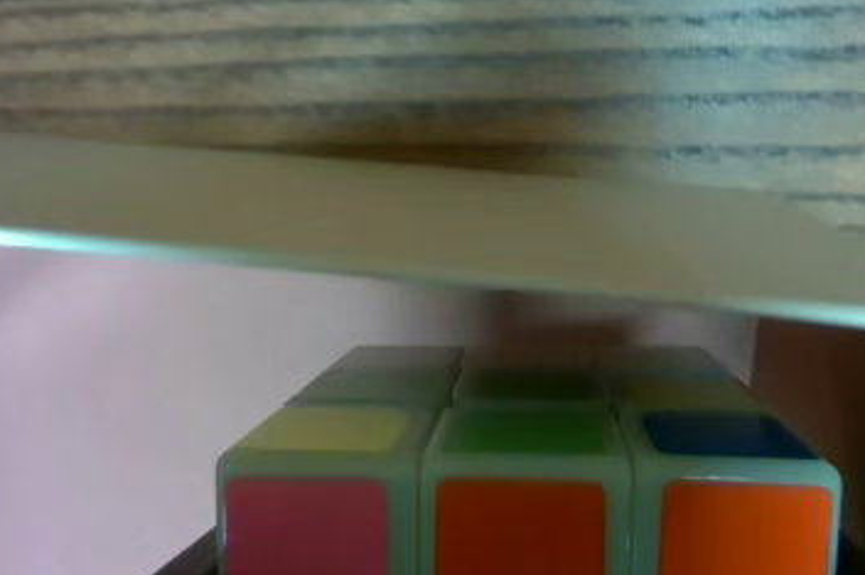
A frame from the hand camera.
Q: Suppose the colourful puzzle cube located at (x=527, y=502) gets towed away from the colour cube located at (x=733, y=485). Which side of the colourful puzzle cube located at (x=527, y=502) is at the front, right or left?
A: left
Q: Hit the colour cube located at (x=733, y=485) from its right side, as seen in the image: would it move toward the picture's middle?
A: yes
